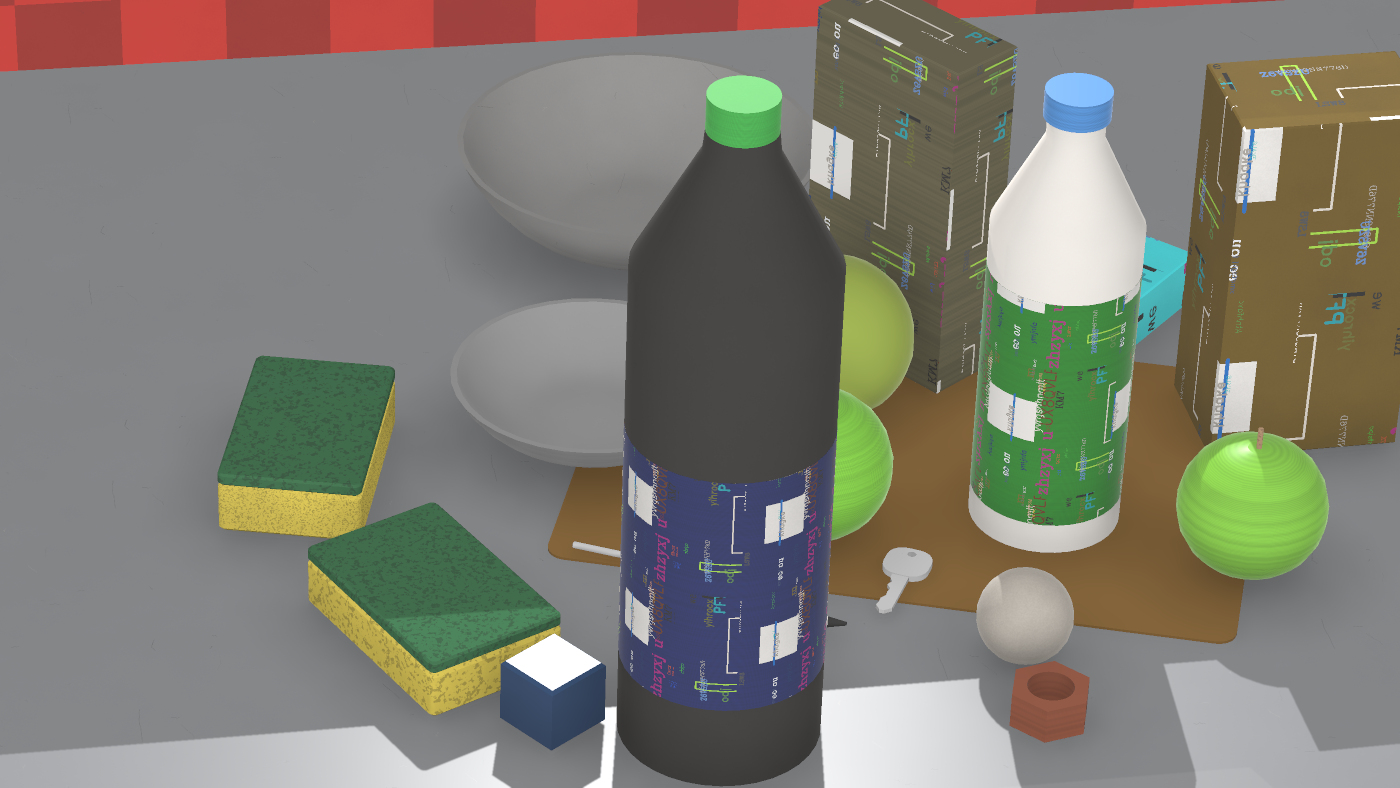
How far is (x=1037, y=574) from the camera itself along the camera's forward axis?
206.5cm

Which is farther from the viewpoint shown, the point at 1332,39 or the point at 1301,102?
the point at 1332,39

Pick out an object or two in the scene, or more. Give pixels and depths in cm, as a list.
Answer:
- key (902, 573): 212.8 cm
- nut (1049, 701): 203.0 cm

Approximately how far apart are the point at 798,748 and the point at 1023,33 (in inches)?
26.06

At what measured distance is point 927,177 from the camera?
7.226ft

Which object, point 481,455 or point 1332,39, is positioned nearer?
point 481,455

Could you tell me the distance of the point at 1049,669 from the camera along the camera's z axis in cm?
204.9

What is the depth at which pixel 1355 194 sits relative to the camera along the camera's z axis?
2151 millimetres

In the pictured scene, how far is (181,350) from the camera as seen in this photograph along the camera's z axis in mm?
2271

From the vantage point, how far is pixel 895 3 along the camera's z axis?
2.215 m

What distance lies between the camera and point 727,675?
1.970 meters

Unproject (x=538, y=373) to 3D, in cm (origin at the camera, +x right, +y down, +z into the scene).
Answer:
(-7.7, -1.0, 224.9)

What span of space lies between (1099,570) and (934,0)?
619 millimetres

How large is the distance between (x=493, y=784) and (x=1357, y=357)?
18.83 inches

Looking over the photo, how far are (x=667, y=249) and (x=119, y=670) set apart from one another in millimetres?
344

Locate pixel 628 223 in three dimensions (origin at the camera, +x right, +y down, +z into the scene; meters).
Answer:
(-0.036, -0.085, 2.374)

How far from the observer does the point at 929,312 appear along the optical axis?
7.341 ft

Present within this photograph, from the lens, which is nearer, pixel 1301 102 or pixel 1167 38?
pixel 1301 102
